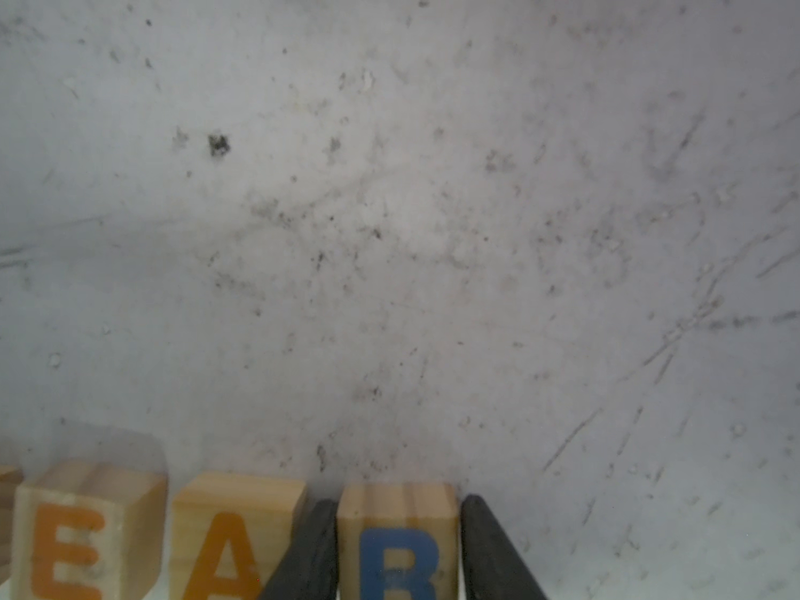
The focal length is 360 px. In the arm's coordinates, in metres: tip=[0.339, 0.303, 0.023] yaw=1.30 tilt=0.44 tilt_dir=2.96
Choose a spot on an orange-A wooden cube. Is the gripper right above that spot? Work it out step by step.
Orange-A wooden cube: at (228, 556)
Spot straight below the gripper: (398, 518)
Offset right in the picture ≈ -0.042 m
Offset up in the picture ≈ -0.006 m
Picture right, in the arm's axes = (cos(yaw), sin(yaw)) = (cos(1.30), sin(1.30)) = (0.267, 0.964)
Picture up, in the arm's axes = (-sin(yaw), cos(yaw)) = (-0.964, 0.267)
Move = offset right · picture right + offset up · picture up = -0.042 · (0.267, 0.964) + (-0.006) · (-0.964, 0.267) = (-0.005, -0.042) m
Goal = tip + move = (0.339, 0.303) + (-0.005, -0.042) = (0.334, 0.261) m
Length of the move = √((-0.005)² + (-0.042)²) = 0.042 m
Lined up (within 0.02 m)? 0.042 ≥ 0.02, so no
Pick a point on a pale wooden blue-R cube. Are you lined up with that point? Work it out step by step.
Pale wooden blue-R cube: at (398, 578)
Spot straight below the gripper: (398, 518)
Offset right in the picture ≈ 0.001 m
Offset up in the picture ≈ -0.006 m
Picture right, in the arm's axes = (cos(yaw), sin(yaw)) = (cos(1.30), sin(1.30)) = (0.267, 0.964)
Picture up, in the arm's axes = (-sin(yaw), cos(yaw)) = (-0.964, 0.267)
Move = offset right · picture right + offset up · picture up = 0.001 · (0.267, 0.964) + (-0.006) · (-0.964, 0.267) = (0.006, -0.001) m
Goal = tip + move = (0.339, 0.303) + (0.006, -0.001) = (0.345, 0.302) m
Length of the move = √(0.006² + (-0.001)²) = 0.006 m
Lined up (within 0.02 m)? 0.006 < 0.02, so yes
